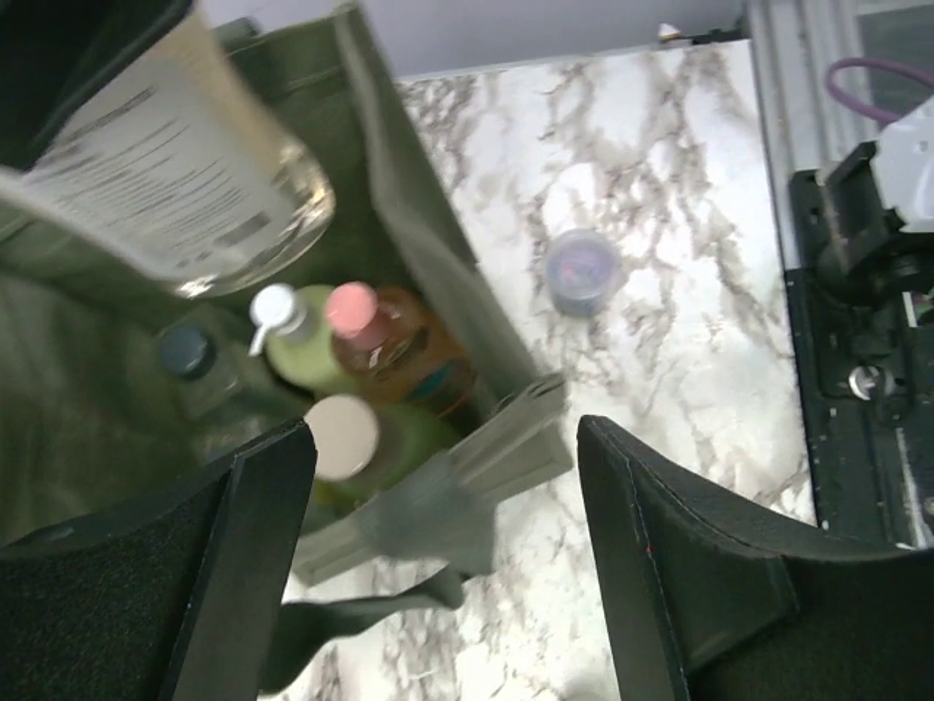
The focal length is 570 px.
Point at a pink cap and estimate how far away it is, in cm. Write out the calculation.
Pixel: (352, 310)
Endpoints: (344, 285), (365, 346)
Size in the image = sqrt((365 - 344)**2 + (346 - 285)**2) = 65 px
Physical size ~ 3.6 cm
Distance from the camera = focal length * physical size / size in the image = 570 * 3.6 / 65 = 31.6 cm
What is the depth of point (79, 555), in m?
0.061
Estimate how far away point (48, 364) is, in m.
0.288
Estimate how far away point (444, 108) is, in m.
0.590
